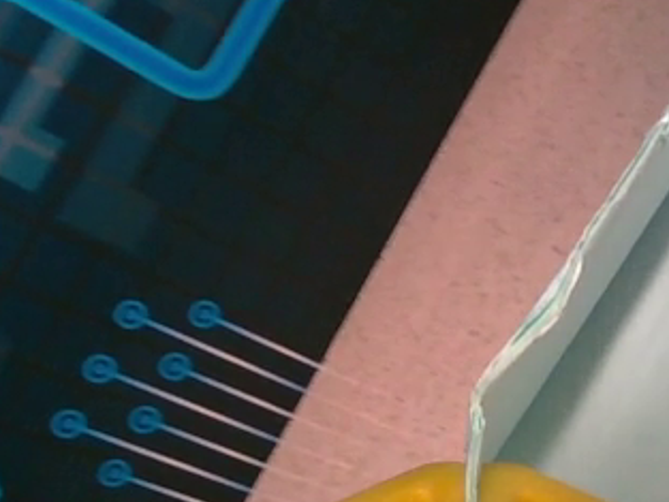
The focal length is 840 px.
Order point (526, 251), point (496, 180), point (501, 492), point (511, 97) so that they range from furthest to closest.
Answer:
point (511, 97) > point (496, 180) > point (526, 251) > point (501, 492)

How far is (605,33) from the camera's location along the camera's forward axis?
0.447 metres

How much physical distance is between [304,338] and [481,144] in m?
0.173

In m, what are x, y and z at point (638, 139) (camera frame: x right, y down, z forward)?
(0.144, -0.053, 0.378)

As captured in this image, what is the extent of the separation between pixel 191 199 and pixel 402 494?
454 mm

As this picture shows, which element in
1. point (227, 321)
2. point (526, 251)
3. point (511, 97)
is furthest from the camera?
point (227, 321)

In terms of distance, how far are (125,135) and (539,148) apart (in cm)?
24.1

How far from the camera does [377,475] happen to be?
17.52 inches

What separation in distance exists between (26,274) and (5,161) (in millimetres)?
65

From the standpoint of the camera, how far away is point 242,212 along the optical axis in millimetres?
534

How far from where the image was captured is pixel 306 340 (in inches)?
22.12

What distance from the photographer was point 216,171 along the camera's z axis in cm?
52.4

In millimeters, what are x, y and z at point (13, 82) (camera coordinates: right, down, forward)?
(-175, -94, 485)

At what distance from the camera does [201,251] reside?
53.1 cm

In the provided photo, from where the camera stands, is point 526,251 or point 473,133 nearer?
point 526,251

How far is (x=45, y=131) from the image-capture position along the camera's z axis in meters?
0.494

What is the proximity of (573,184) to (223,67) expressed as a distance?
0.228 meters

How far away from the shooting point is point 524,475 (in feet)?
0.279

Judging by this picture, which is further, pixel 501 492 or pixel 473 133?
pixel 473 133

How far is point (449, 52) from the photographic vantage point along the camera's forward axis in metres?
0.552

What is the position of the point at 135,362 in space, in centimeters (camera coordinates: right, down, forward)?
(-11.8, 6.7, 53.3)

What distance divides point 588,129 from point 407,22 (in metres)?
0.171

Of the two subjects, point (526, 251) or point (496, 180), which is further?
point (496, 180)
